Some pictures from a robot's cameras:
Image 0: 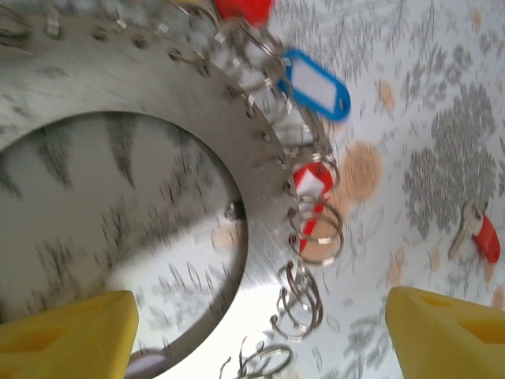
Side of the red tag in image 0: right.
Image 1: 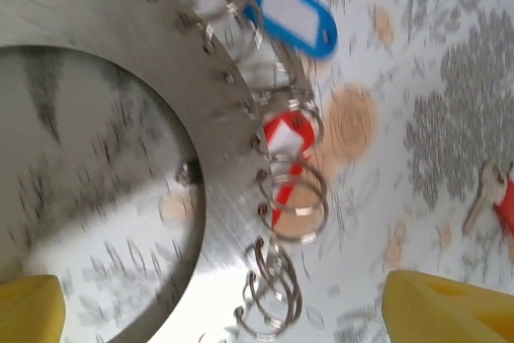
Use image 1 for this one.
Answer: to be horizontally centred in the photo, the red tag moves left.
